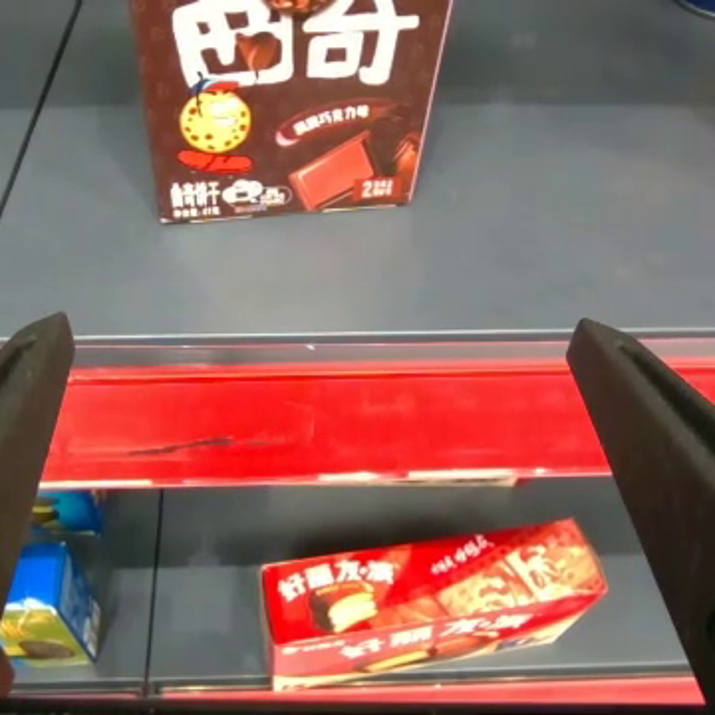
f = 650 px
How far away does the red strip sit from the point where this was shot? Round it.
~0.21 m

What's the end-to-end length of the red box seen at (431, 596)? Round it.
~0.24 m

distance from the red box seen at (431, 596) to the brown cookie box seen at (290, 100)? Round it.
~0.38 m

